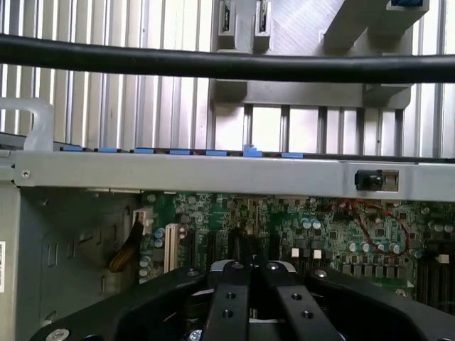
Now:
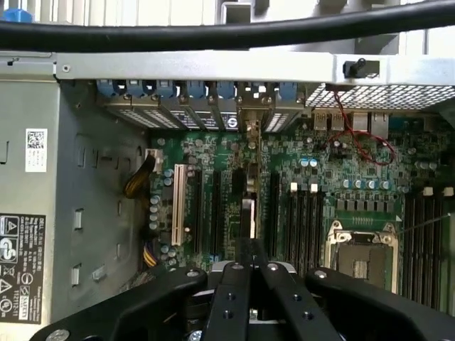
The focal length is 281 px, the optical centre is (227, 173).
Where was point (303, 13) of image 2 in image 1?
[306, 55]
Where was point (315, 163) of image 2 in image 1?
[318, 225]
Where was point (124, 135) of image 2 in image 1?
[107, 203]
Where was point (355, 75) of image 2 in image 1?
[369, 188]
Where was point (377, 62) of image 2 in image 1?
[396, 172]
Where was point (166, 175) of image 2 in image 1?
[157, 236]
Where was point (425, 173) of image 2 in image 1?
[439, 235]
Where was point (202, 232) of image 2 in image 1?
hidden
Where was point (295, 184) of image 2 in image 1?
[296, 250]
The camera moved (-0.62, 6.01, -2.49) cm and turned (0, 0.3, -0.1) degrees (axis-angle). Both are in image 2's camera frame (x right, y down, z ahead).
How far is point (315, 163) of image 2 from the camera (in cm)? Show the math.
Same point in image 1: (318, 225)
Lens distortion: small
With the camera's turn undone = (318, 225) rotated by (0, -0.3, 0.1) degrees = (316, 225)
Disparity in y = 225 - 163 = 62 px
Pixels from centre = 225 - 173 = 52 px
Depth = (focal length * move down - pixels from centre * move ahead) / disparity = (281 * 6.01 - 52 * (-2.49)) / 62 = (1688.81 - (-129.48)) / 62 = 1818.29 / 62 = 29.3 cm
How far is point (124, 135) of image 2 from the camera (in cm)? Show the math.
Same point in image 1: (107, 203)
Lens distortion: small
With the camera's turn undone = (107, 203) rotated by (0, -0.3, 0.1) degrees = (105, 203)
Disparity in y = 203 - 135 = 68 px
Pixels from centre = 203 - 173 = 30 px
Depth = (focal length * move down - pixels from centre * move ahead) / disparity = (281 * 6.01 - 30 * (-2.49)) / 68 = (1688.81 - (-74.7)) / 68 = 1763.51 / 68 = 25.9 cm
